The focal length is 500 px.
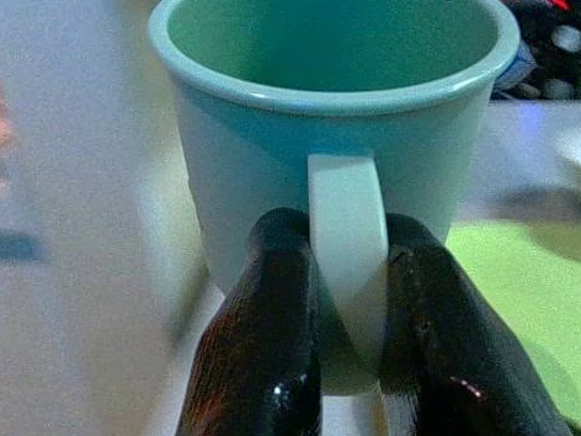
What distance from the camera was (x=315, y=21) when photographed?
0.151 m

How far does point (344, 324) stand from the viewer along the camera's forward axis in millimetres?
80

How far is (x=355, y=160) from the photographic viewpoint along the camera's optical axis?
8.7 centimetres

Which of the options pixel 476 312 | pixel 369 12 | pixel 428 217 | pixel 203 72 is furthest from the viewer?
pixel 369 12

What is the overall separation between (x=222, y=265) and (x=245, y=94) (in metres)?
0.060

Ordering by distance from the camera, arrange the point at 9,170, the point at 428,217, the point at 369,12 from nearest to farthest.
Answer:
1. the point at 428,217
2. the point at 369,12
3. the point at 9,170

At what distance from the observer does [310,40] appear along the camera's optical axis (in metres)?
0.155

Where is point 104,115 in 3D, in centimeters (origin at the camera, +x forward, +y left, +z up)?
(32.8, 12.3, 6.8)

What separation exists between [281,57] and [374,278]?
0.324 feet

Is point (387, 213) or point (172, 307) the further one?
point (172, 307)

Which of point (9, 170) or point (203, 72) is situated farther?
point (9, 170)

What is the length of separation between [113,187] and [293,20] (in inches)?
9.52

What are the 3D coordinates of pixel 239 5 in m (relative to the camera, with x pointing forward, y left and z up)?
(0.138, 0.014, 0.060)

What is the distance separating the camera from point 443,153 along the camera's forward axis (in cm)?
10.0

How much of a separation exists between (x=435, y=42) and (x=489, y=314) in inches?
3.68

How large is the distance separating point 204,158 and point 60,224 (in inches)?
12.21

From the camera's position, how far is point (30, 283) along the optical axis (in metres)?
0.423

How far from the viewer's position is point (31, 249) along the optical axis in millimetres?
400

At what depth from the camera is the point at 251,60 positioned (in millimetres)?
150

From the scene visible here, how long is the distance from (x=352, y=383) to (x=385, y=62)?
102 millimetres

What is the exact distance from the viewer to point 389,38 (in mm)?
148

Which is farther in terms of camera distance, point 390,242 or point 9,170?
point 9,170

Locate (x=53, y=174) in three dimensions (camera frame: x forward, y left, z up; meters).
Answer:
(0.358, 0.169, 0.031)
